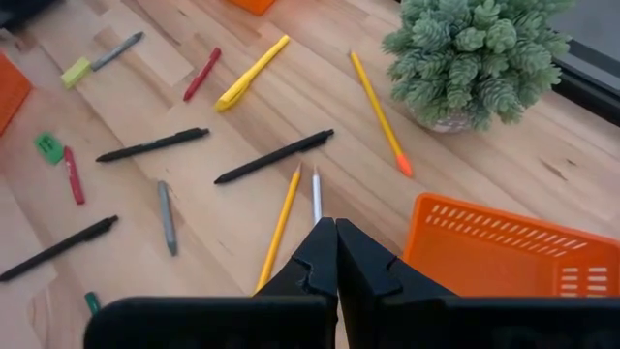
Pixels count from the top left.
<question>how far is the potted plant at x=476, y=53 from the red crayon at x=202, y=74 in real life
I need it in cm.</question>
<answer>About 32.0 cm, straight-line.</answer>
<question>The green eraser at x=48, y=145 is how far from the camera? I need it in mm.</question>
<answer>About 403 mm from the camera.</answer>
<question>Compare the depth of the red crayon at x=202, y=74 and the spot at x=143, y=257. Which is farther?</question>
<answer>The red crayon at x=202, y=74 lies farther out.</answer>
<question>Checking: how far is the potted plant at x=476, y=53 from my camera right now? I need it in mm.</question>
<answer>I'd say 240 mm.</answer>
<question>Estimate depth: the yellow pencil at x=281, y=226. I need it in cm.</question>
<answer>32.5 cm from the camera.</answer>
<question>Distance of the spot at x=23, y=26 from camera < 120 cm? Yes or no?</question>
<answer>Yes</answer>
